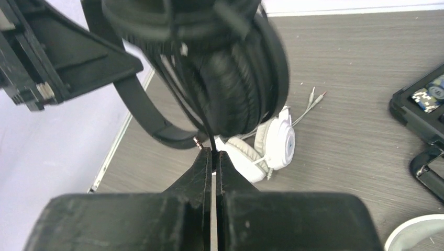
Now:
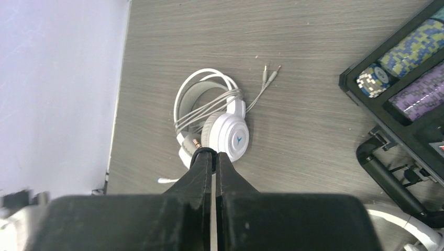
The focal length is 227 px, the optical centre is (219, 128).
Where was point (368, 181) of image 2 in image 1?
[423, 196]
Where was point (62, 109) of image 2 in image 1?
[75, 101]
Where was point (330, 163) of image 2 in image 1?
[380, 178]
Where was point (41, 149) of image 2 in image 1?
[34, 136]
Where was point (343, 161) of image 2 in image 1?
[394, 176]
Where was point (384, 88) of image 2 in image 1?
[437, 105]
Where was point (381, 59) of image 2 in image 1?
[433, 82]
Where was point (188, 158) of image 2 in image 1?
[235, 155]
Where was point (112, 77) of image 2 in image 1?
hidden
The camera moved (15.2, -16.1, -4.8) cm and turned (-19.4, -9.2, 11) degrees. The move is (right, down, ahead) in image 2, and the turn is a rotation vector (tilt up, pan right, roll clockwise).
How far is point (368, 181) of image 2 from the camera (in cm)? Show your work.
Match in image 1: (423, 196)
Lens distortion: small
Corrected for the turn = (423, 196) rotated by (19.4, 9.2, -11) degrees = (500, 72)
Parallax in x = 500 − 368 = 132 px
Pixels from centre = 500 − 219 = 281 px
Depth = (focal length × move right − pixels from centre × move ahead) / parallax = (227 × 15.2 − 281 × (-4.8)) / 132 = (3450.4 − (-1348.8)) / 132 = 4799.2 / 132 = 36.4 cm
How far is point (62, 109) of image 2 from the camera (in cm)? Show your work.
Match in image 1: (75, 101)
Lens distortion: small
Corrected for the turn = (75, 101) rotated by (19.4, 9.2, -11) degrees = (103, 49)
Parallax in y = 49 − 109 = -60 px
Pixels from centre = 49 − 128 = -79 px
Depth = (focal length × move down − pixels from centre × move ahead) / parallax = (227 × (-16.1) − (-79) × (-4.8)) / (-60) = (-3654.7 − 379.2) / (-60) = -4033.9 / (-60) = 67.2 cm
